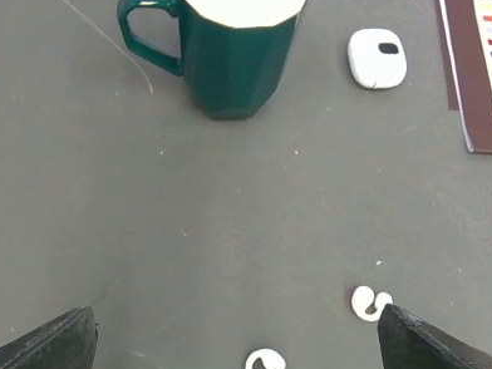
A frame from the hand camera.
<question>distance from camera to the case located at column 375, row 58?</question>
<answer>39.9 cm</answer>
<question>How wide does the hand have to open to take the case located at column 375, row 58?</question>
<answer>4.7 cm</answer>
